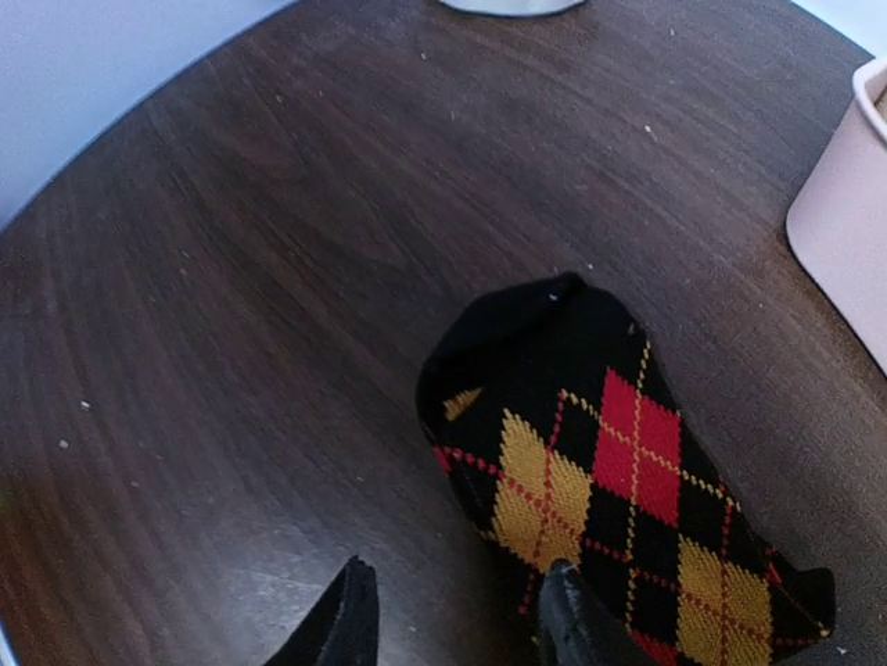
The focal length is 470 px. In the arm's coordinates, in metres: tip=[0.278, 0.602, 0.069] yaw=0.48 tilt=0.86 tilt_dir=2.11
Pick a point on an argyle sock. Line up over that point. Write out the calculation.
Argyle sock: pixel (571, 457)
Where the gripper would land: (470, 569)
Gap right in the picture ≈ 0.031 m
Gap up in the picture ≈ 0.032 m
Picture right, in the arm's axes = (cos(yaw), sin(yaw)) = (cos(0.48), sin(0.48)) = (0.887, 0.462)
Picture up, in the arm's axes = (-sin(yaw), cos(yaw)) = (-0.462, 0.887)
Move = gap right × picture right + gap up × picture up = 0.031 × (0.887, 0.462) + 0.032 × (-0.462, 0.887) = (0.013, 0.043) m
Target = tip + move = (0.278, 0.602) + (0.013, 0.043) = (0.291, 0.645) m
Distance to move = √(0.013² + 0.043²) = 0.045 m
Lined up already (within 0.02 m)? 0.045 ≥ 0.02, so no
